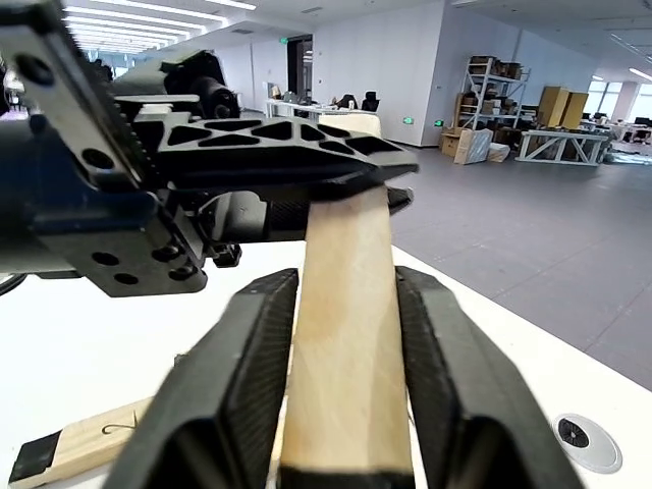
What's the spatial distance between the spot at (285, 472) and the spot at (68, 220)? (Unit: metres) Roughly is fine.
Approximately 0.08 m.

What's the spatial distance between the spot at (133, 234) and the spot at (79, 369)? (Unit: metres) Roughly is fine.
Approximately 0.35 m.

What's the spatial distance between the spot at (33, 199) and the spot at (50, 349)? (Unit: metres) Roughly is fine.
Approximately 0.37 m.

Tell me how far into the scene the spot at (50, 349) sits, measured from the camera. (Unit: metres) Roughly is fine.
Around 0.35 m.

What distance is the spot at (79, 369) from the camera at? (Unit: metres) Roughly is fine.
Close to 0.32 m.

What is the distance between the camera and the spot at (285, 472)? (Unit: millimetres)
Its depth is about 69 mm.

